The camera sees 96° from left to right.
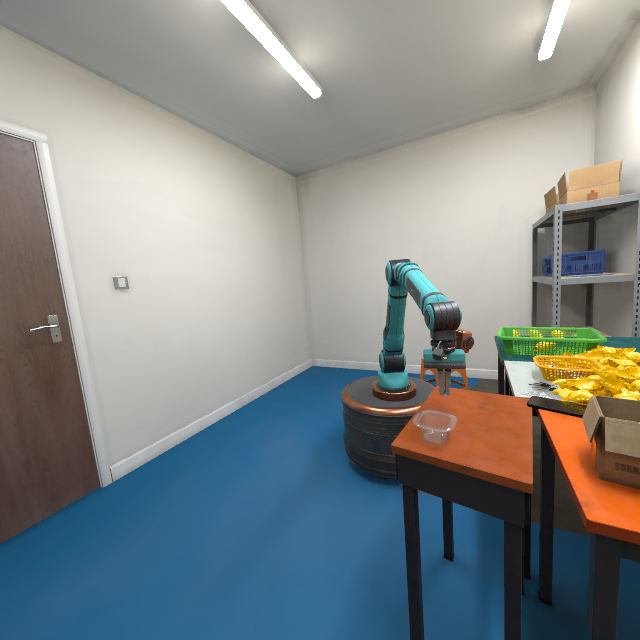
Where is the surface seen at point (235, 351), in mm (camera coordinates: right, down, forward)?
(-813, 303, 2749)

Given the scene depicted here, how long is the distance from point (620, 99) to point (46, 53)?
3545 millimetres

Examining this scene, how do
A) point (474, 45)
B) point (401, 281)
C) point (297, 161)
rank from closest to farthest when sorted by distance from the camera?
point (401, 281)
point (474, 45)
point (297, 161)

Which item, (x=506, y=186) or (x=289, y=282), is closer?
(x=506, y=186)

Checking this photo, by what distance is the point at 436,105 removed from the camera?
2.388m

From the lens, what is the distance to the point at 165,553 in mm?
1271

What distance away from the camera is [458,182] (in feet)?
9.363

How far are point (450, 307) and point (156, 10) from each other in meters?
1.981

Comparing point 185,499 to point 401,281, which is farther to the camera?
point 185,499

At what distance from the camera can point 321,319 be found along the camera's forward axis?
383.6 centimetres

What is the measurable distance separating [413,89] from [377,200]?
1.161 metres

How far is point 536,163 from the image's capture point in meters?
2.550

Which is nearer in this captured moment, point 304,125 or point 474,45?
point 474,45

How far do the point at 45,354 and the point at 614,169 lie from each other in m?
3.447

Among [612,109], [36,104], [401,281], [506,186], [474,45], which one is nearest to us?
[401,281]

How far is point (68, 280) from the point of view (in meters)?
1.619

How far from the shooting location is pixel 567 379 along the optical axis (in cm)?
96.4

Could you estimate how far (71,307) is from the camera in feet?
5.348

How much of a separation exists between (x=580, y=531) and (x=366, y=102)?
292.1 cm

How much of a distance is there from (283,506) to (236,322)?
5.601ft

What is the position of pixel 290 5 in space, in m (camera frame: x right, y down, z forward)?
(-0.148, -1.577, 1.432)

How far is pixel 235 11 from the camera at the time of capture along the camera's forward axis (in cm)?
137.1

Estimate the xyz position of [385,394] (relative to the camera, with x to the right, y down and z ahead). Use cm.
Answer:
(37.1, 42.1, 161.6)
